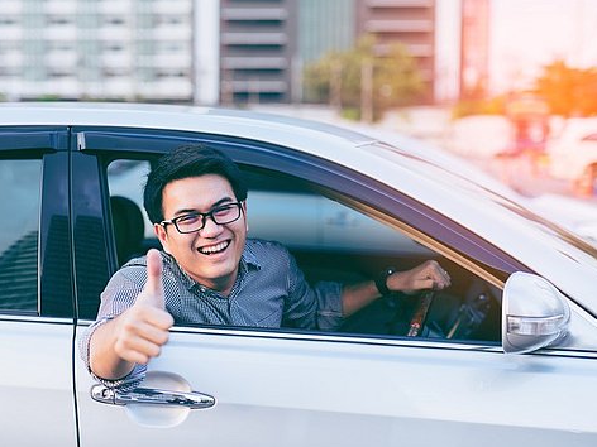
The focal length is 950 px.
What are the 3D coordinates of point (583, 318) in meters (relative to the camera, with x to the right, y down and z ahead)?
(0.59, 0.20, 1.99)

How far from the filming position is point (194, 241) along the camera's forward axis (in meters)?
2.22

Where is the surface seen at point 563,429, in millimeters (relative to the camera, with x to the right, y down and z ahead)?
(528, 412, 1914)

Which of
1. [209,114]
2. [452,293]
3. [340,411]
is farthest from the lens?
[452,293]

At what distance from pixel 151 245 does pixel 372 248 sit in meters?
0.84

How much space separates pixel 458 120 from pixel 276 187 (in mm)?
75143

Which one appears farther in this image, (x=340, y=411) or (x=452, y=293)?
(x=452, y=293)

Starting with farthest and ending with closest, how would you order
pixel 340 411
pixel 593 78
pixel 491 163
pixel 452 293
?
pixel 593 78, pixel 491 163, pixel 452 293, pixel 340 411

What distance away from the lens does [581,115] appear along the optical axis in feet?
105

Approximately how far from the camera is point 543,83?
1452 inches

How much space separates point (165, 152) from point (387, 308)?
0.85m

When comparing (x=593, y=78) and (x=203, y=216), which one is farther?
(x=593, y=78)

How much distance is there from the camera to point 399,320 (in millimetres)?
2621

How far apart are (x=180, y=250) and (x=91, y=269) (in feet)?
0.70

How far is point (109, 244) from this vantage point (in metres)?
2.21

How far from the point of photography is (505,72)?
39519 millimetres

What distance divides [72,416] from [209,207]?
564mm

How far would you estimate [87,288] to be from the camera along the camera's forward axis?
6.98 feet

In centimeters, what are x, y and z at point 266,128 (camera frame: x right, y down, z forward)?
(-8, -22, 225)

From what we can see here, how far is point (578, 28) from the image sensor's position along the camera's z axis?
1230 inches

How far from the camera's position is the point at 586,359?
78.1 inches

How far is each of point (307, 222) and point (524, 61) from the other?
36684mm

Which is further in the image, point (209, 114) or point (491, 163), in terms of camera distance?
point (491, 163)
